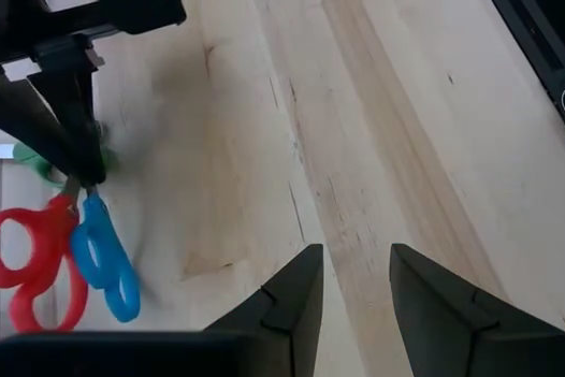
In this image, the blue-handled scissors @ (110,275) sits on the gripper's left.
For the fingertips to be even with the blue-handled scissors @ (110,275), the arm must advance 6 cm.
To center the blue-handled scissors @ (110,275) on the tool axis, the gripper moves 12 cm left and 5 cm down.
